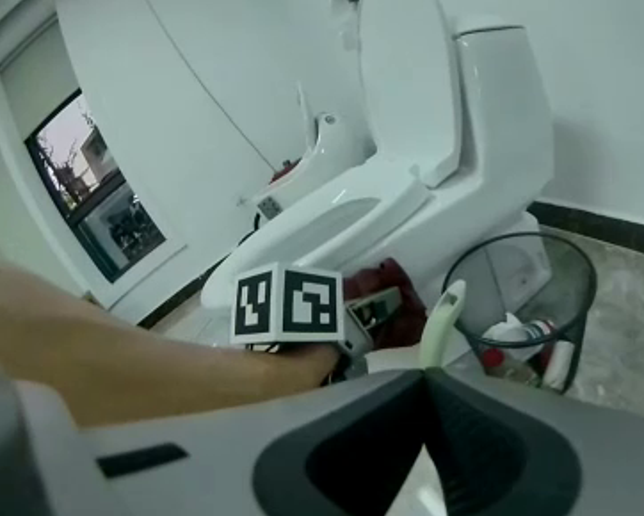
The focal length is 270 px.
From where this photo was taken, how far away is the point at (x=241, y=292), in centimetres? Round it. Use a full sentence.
The z-distance from the camera to the point at (x=241, y=292) is 26 cm.

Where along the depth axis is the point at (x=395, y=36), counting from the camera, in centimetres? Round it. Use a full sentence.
The camera's distance to the point at (x=395, y=36) comes out to 40 cm.

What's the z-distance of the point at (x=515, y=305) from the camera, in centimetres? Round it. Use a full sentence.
From the lens, the point at (x=515, y=305) is about 52 cm away.

